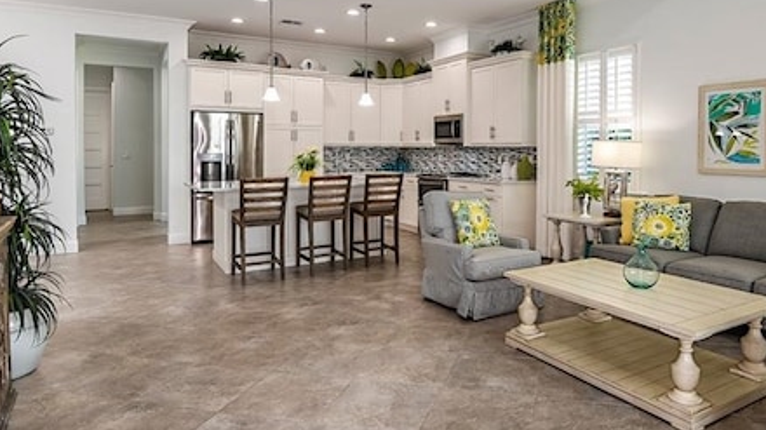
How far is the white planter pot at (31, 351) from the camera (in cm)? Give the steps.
Endpoints: (15, 313), (16, 380)
Real span: about 37.5 cm
Apparent span = sqrt((16 - 15)^2 + (380 - 313)^2) = 67 px
Focal length: about 560 px
Depth = focal length * real span / apparent span = 560 * 37.5 / 67 = 313.4 cm
